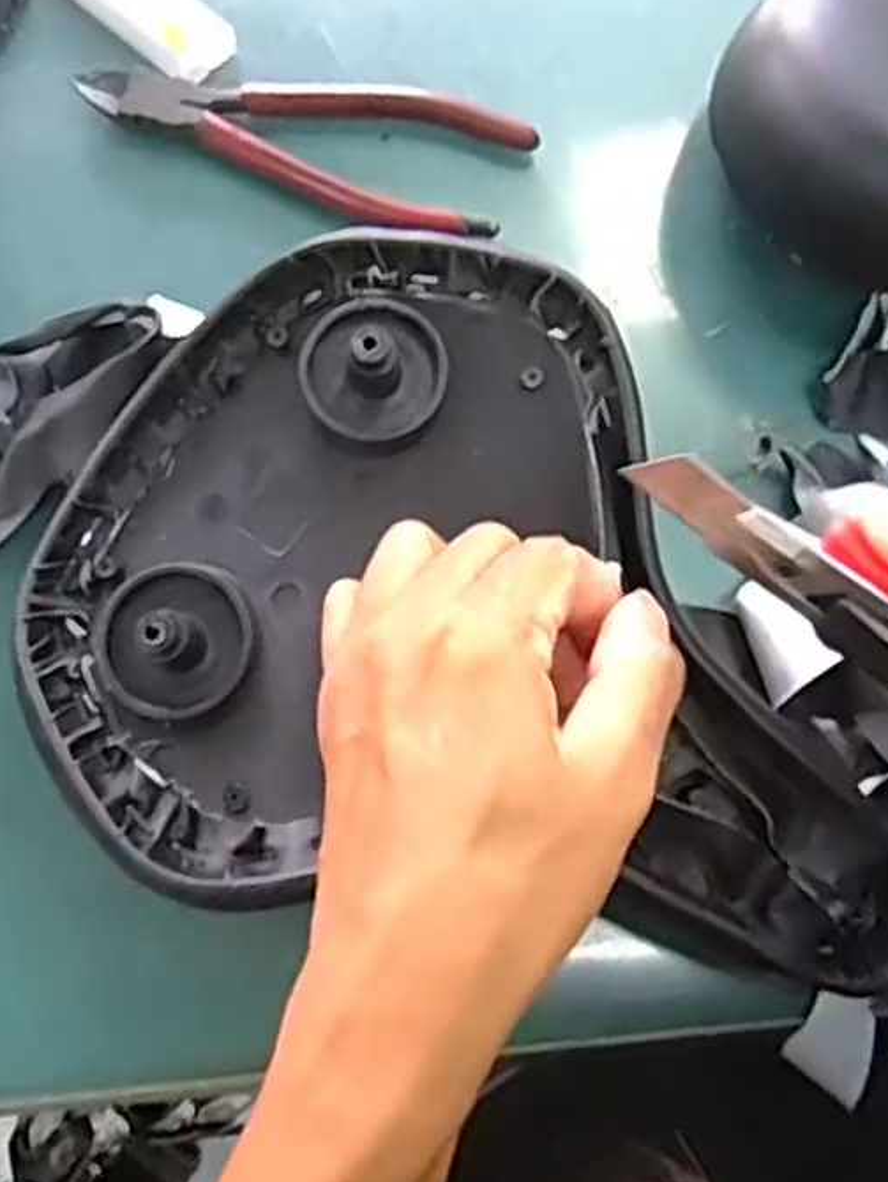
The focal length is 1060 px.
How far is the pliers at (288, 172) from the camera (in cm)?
37.2
